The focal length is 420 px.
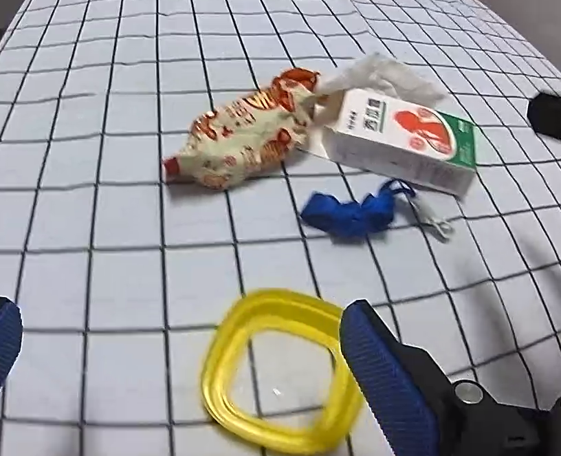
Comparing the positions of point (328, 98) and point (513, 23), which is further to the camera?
point (513, 23)

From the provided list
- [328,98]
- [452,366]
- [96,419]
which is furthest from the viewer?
[328,98]

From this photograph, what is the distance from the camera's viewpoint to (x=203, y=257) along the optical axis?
0.221 meters

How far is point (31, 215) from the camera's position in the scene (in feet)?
0.700

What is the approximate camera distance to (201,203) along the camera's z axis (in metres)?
0.241

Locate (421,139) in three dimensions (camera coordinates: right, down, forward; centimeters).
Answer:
(9.5, -5.5, 26.4)

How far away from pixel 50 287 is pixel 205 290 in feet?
0.264

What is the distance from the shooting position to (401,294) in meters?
0.227

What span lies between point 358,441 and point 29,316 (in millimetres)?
170

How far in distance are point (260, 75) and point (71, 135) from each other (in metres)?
0.161

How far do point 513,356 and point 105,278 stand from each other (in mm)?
234

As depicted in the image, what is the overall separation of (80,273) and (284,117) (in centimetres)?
15.1

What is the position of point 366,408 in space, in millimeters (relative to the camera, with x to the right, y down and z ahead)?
(44, 85, 186)

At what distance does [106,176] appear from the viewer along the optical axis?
0.240 meters

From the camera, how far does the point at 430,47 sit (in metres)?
0.420

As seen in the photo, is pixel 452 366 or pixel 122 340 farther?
pixel 452 366

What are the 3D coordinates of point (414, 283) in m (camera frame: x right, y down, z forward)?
(0.078, 0.032, 0.232)

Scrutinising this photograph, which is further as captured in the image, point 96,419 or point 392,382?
point 96,419

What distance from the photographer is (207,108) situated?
295 mm

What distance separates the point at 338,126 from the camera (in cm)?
26.6

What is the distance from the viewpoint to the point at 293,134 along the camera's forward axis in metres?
0.261

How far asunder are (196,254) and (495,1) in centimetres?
76.2

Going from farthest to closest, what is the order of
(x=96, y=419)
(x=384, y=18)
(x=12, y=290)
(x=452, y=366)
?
(x=384, y=18) → (x=452, y=366) → (x=12, y=290) → (x=96, y=419)
